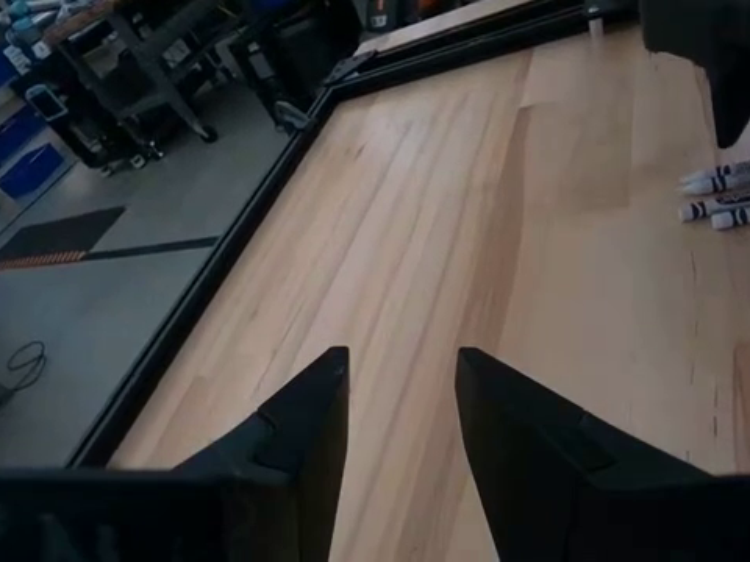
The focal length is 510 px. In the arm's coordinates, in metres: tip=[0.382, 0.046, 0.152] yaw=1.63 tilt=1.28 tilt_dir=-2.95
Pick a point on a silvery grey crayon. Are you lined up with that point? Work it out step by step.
Silvery grey crayon: at (738, 217)
Where the gripper would land if it went straight down: below the image
Gap right in the image: about 0.155 m
Gap up in the image: about 0.163 m
Image right, in the arm's axes = (cos(yaw), sin(yaw)) = (cos(1.63), sin(1.63)) = (-0.059, 0.998)
Image up, in the arm's axes = (-sin(yaw), cos(yaw)) = (-0.998, -0.059)
Move = gap right * image right + gap up * image up = 0.155 * (-0.059, 0.998) + 0.163 * (-0.998, -0.059) = (-0.172, 0.145) m
Goal = tip + move = (0.382, 0.046) + (-0.172, 0.145) = (0.210, 0.191) m
Distance to move = sqrt((-0.172)^2 + 0.145^2) = 0.225 m
Lined up (within 0.02 m)? 0.225 >= 0.02, so no
